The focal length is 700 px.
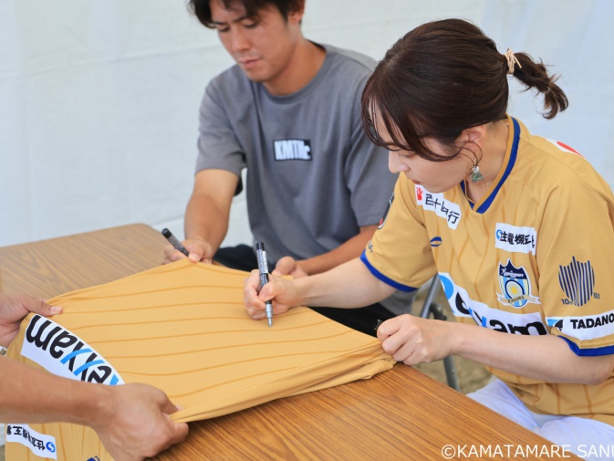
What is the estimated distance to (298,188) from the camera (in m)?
2.08

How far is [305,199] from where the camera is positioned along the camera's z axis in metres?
2.06

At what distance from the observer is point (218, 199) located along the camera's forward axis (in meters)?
2.05

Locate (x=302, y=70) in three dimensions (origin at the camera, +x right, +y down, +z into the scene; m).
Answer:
(-0.01, -0.46, 2.01)

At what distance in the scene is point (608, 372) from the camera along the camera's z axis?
3.95ft

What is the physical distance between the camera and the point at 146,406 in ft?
3.12

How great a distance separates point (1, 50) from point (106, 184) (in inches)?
23.8

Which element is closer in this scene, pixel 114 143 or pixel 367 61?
pixel 367 61

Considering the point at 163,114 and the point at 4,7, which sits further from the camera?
the point at 163,114

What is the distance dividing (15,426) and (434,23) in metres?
0.98

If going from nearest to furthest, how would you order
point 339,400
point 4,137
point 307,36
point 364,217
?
point 339,400, point 364,217, point 4,137, point 307,36

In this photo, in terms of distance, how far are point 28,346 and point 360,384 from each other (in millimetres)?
575

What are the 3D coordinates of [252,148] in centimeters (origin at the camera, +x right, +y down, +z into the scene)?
(-17, -25, 213)

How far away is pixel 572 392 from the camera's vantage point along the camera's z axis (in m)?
1.27

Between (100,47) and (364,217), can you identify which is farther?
(100,47)

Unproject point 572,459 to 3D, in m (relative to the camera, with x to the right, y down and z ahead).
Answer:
(0.36, 0.31, 0.93)

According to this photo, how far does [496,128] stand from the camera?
124 centimetres

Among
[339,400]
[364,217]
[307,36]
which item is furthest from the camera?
[307,36]

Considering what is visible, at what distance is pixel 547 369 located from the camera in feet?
3.88

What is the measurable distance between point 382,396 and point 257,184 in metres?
1.19

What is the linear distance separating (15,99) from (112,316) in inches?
52.3

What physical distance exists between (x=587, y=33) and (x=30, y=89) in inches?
79.2

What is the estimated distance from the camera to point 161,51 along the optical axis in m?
2.58
